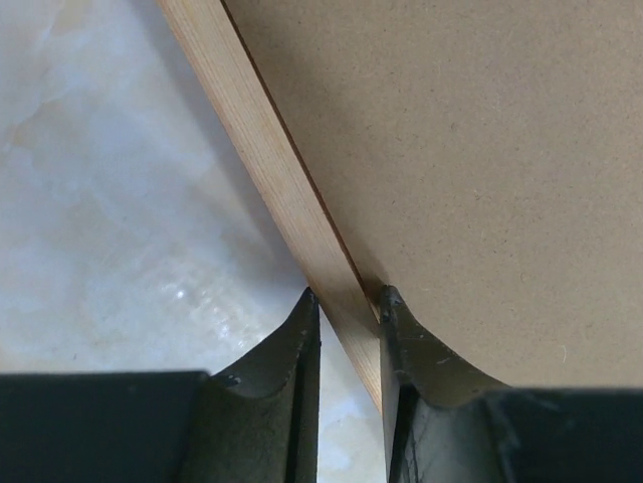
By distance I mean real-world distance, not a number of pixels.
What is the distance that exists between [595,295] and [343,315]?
0.101m

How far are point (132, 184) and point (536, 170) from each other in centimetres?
13.2

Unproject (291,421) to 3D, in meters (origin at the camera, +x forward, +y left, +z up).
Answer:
(0.083, 0.005, -0.034)

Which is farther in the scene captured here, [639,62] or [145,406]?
[639,62]

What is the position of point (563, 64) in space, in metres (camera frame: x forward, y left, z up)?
(0.132, -0.077, 0.056)

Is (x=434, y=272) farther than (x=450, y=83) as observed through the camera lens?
Yes

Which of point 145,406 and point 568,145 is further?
point 568,145

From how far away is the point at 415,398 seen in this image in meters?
0.069

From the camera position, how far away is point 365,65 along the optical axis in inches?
5.13

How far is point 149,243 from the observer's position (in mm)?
146

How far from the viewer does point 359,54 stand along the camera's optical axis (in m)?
0.129

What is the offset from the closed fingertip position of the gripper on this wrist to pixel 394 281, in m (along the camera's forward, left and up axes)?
(0.005, -0.015, 0.005)

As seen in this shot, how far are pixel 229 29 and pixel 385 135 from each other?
0.054 m

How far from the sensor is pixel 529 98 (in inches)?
5.31

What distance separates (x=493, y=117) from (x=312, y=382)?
0.326 feet

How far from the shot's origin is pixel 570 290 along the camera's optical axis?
0.158 metres

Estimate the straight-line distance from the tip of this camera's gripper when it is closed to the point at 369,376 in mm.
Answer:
28

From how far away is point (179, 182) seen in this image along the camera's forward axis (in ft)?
0.463

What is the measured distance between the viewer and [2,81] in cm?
12.8

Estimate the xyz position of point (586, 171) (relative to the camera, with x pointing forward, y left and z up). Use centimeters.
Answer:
(14.4, -9.2, 2.4)

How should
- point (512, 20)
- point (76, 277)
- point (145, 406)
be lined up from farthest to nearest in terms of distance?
point (76, 277) > point (512, 20) > point (145, 406)

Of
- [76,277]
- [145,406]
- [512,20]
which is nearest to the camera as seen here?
[145,406]

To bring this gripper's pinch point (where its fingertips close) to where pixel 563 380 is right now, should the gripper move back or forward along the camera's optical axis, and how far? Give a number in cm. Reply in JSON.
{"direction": "forward", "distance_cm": 2.3}

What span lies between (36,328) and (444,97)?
0.155m

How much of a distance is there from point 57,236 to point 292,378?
0.104m

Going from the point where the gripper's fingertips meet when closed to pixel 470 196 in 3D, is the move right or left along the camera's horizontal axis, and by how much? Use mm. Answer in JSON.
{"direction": "right", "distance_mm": 40}

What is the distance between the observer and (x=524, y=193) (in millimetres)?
145
